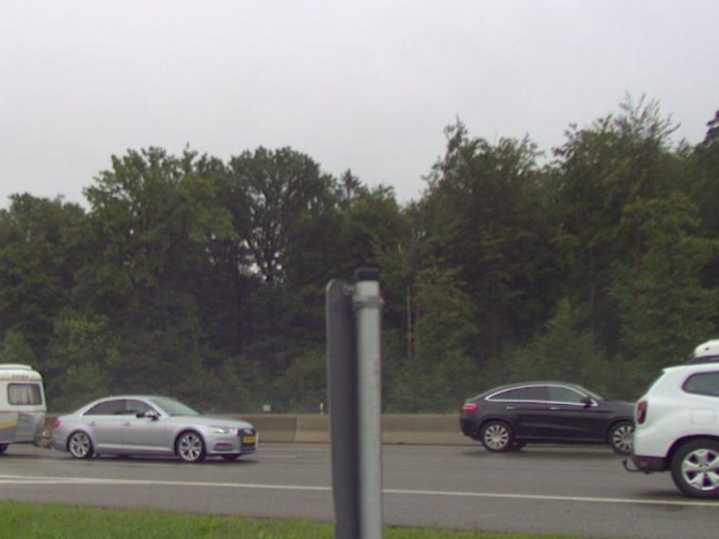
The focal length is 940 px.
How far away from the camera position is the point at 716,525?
35.8 ft

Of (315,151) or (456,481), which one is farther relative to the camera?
(456,481)

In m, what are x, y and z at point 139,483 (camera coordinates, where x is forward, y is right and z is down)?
(13.29, -3.23, 3.05)

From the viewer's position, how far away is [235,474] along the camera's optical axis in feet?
50.2

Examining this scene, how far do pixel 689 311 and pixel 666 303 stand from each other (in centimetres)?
202

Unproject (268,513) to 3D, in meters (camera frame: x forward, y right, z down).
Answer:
(9.19, -0.90, 2.37)

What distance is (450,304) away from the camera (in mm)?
79898

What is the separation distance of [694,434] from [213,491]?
5.67 m

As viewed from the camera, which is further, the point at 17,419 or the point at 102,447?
the point at 17,419

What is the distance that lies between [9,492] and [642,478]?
7752 mm

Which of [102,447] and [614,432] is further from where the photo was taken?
[102,447]

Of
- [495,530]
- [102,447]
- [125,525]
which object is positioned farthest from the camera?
[102,447]

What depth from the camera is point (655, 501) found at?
427 inches

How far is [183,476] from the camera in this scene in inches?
572

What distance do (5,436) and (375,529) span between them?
15.4 m

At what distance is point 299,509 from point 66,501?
278 centimetres

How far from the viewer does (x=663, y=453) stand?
11183mm

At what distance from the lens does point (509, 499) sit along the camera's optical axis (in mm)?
10836

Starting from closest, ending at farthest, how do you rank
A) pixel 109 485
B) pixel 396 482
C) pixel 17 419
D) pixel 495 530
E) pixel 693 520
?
pixel 495 530, pixel 693 520, pixel 109 485, pixel 396 482, pixel 17 419

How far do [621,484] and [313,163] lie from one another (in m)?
9.61

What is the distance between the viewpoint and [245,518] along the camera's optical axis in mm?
8640

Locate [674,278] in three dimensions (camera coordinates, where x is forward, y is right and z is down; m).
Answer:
(69.29, 21.04, 0.92)

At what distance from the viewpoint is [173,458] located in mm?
18595
